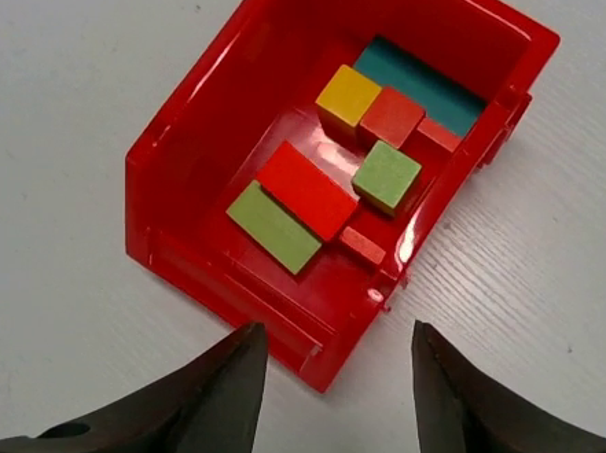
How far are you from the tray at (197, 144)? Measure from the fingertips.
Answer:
5.4 inches
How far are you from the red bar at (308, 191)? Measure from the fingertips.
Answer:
5.1 inches
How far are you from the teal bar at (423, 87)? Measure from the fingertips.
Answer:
6.9 inches
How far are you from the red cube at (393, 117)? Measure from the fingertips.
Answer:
5.9 inches
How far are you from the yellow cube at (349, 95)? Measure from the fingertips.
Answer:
6.2 inches
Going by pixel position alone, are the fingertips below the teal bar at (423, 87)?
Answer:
Yes
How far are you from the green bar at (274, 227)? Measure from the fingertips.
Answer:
5.3 inches
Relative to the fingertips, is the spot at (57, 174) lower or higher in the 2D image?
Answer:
Higher
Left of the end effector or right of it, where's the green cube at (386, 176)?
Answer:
Right
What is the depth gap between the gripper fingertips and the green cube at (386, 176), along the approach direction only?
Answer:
4.5 inches
